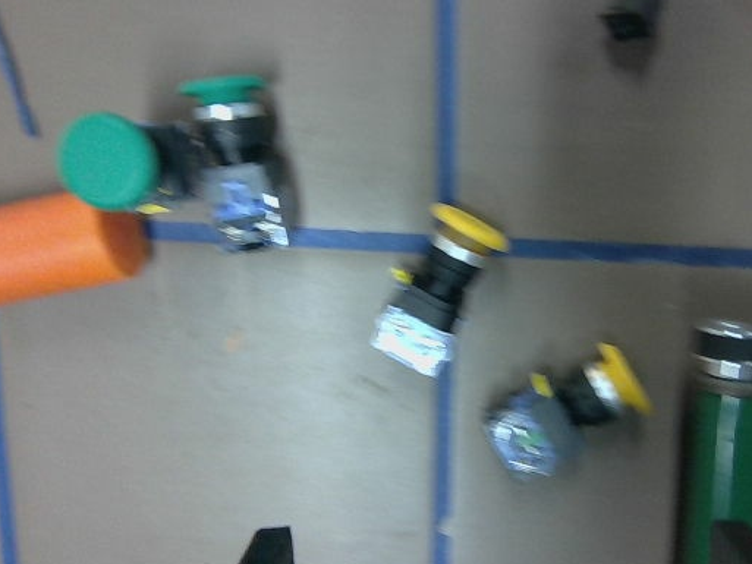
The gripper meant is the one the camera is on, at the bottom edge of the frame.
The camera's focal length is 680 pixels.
Q: Fingertips to the plain orange cylinder seen at column 49, row 245: how far?
A. 25.3 centimeters
B. 17.1 centimeters
A: A
Q: wrist view, how much up or down to line the jaws with the green cap seen at column 107, row 160?
A. 9.8 centimeters up
B. 9.8 centimeters down
A: A
Q: Looking at the image, how far left or right of the fingertips is the green cap seen at column 107, row 160?
A. 14.5 centimeters left
B. 14.5 centimeters right
A: A
Q: how far in front of the tool tip is the green cap seen at column 107, row 160, along the approach
A. 1.6 centimeters
B. 3.1 centimeters
C. 11.9 centimeters
D. 6.0 centimeters
A: C
